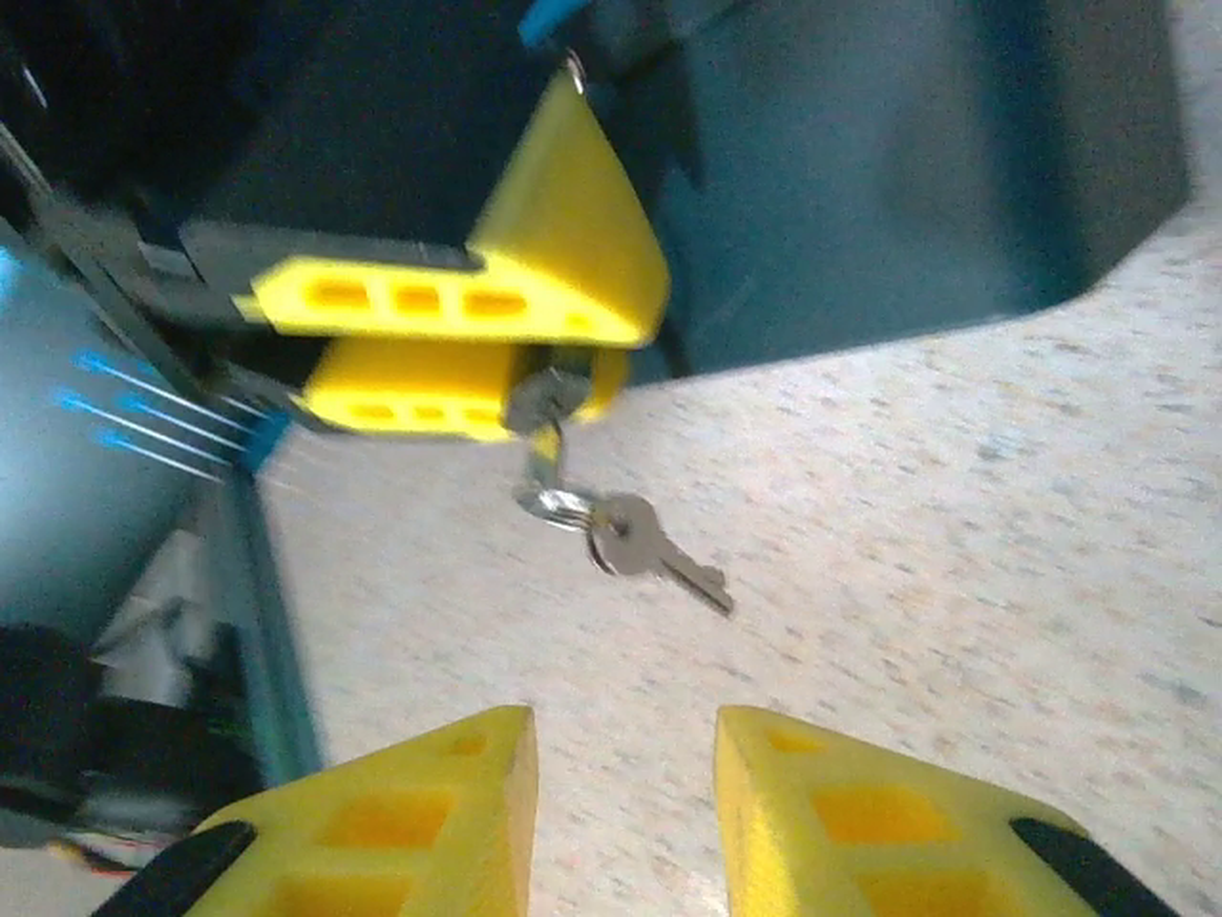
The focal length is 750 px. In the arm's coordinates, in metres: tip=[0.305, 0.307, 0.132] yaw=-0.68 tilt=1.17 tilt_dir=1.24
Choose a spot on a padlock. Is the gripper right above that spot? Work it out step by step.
Padlock: at (545, 402)
Going straight down, the gripper lands at: (958, 837)
Error right in the image ≈ -0.025 m
Error up in the image ≈ 0.071 m
Image right, in the arm's axes = (cos(yaw), sin(yaw)) = (cos(-0.68), sin(-0.68)) = (0.778, -0.629)
Image up, in the arm's axes = (-sin(yaw), cos(yaw)) = (0.629, 0.778)
Move = error right * image right + error up * image up = -0.025 * (0.778, -0.629) + 0.071 * (0.629, 0.778) = (0.025, 0.071) m
New position = tip + move = (0.305, 0.307) + (0.025, 0.071) = (0.330, 0.378) m
Distance to move = sqrt(0.025^2 + 0.071^2) = 0.075 m
Lined up (within 0.02 m)? 0.075 >= 0.02, so no
